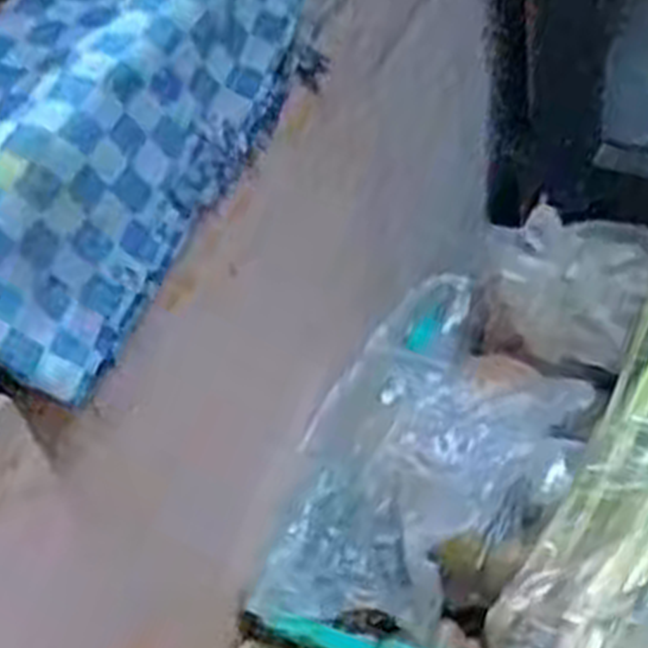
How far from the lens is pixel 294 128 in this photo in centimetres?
81.3

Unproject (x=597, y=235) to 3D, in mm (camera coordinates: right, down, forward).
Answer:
(196, -64, 962)

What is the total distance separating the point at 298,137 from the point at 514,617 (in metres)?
0.310

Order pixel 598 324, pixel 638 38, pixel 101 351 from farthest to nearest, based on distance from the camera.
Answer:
pixel 638 38 > pixel 598 324 > pixel 101 351

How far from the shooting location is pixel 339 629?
0.839 m

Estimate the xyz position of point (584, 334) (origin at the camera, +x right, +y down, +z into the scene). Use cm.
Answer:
(17.8, 0.7, 91.2)

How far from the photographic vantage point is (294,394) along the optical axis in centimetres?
89.7

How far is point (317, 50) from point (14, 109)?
21.0 centimetres

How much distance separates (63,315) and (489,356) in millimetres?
381

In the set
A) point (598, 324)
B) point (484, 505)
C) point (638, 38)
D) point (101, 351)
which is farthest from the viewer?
point (638, 38)

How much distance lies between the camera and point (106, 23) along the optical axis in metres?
0.694

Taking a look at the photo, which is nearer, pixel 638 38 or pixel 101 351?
pixel 101 351

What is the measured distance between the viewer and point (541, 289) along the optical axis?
0.909 m

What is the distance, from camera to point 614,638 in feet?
2.384

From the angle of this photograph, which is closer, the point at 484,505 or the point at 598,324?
the point at 484,505

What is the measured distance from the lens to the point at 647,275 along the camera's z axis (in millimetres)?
936

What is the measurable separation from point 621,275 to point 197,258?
303mm

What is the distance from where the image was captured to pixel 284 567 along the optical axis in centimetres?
84.2

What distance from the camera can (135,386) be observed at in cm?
83.0

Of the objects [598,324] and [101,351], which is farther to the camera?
[598,324]

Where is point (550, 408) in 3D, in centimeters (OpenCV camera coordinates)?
(14.6, 5.4, 86.0)

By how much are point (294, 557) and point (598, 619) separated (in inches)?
7.93

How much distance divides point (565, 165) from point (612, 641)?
0.438 meters
